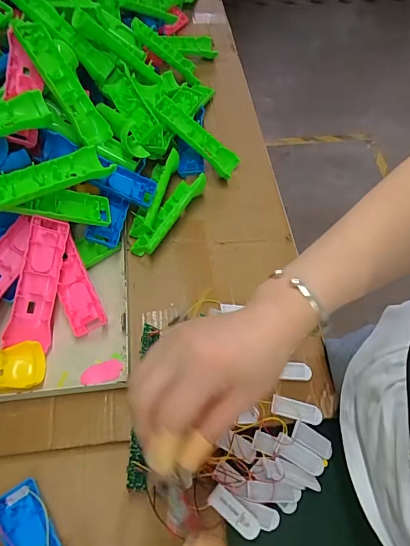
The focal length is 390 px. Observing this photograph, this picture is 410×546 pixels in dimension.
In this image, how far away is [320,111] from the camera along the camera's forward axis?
1856 millimetres

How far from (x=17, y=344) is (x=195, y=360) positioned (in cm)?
28.2

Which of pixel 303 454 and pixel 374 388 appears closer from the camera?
pixel 374 388

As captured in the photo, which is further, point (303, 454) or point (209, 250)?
point (209, 250)

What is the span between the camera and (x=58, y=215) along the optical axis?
453 mm

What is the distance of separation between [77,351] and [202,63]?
0.605 metres

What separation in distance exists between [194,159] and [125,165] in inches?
4.97

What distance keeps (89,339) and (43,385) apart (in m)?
0.069

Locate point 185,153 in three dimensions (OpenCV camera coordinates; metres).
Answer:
(-0.031, -0.188, 0.613)

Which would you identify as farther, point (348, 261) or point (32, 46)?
point (32, 46)

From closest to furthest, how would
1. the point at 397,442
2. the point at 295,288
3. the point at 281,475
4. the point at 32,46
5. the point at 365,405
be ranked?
1. the point at 295,288
2. the point at 397,442
3. the point at 365,405
4. the point at 281,475
5. the point at 32,46

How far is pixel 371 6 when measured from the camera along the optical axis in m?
2.214

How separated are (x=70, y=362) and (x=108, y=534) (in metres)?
0.175

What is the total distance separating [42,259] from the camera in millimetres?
445

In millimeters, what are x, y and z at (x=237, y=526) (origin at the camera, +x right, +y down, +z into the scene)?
(32, 251, 388)

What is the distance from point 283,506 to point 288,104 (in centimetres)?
176.7

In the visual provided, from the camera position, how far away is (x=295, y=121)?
185.0 cm

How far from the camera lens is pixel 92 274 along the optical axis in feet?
1.661

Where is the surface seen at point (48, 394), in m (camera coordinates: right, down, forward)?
(-0.168, 0.130, 0.418)

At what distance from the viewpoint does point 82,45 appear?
21.70 inches

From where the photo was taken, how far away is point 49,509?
14.81 inches

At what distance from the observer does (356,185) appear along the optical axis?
64.92 inches

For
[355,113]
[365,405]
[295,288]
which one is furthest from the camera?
[355,113]
